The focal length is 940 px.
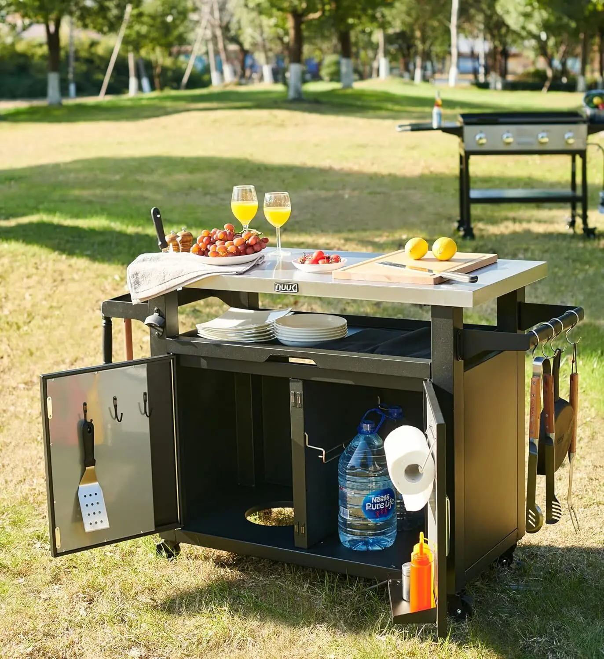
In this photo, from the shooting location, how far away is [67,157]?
58.9 feet

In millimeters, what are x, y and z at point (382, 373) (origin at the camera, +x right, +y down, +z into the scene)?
(275, 150, 3189)

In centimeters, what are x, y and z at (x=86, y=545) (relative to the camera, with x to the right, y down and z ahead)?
(-80, 81, 349)

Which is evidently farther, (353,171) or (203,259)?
(353,171)

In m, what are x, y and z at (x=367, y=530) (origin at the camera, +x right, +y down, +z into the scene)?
(0.24, 0.75, 3.49)

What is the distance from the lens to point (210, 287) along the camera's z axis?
3.44m

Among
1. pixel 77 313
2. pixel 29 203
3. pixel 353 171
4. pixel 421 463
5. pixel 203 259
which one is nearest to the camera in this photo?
pixel 421 463

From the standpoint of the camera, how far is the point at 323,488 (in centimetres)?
356

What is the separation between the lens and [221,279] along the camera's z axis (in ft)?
11.3

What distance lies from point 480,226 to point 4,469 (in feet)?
24.1

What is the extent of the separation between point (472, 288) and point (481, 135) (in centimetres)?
700

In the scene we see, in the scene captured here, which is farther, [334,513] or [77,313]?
[77,313]

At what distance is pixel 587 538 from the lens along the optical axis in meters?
3.91

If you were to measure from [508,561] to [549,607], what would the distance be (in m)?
0.34

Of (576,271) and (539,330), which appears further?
(576,271)

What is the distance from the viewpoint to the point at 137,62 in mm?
52438

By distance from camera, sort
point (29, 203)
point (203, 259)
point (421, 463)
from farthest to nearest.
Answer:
point (29, 203), point (203, 259), point (421, 463)

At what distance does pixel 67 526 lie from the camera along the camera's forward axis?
3.46 m

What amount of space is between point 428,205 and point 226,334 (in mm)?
9418

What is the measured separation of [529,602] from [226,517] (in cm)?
123

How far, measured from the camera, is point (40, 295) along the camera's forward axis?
8.04 m

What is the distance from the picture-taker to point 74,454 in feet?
11.4

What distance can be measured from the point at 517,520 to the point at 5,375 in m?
4.09
